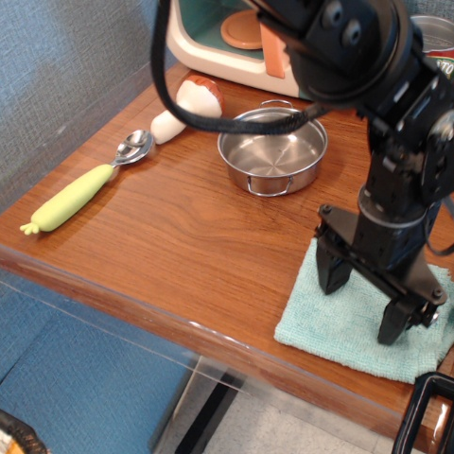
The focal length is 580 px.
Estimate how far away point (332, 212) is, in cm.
38.2
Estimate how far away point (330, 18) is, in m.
0.180
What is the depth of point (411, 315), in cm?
35.5
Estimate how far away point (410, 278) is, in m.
0.349
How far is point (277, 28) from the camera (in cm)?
18.7
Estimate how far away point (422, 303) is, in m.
0.355
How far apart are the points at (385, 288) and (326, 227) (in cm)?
5.9
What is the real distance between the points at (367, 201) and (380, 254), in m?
0.038
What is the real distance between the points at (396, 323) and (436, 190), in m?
0.098
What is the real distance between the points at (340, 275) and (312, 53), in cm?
24.5
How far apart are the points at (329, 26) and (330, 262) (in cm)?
22.4
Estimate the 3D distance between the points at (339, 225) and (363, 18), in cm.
19.7
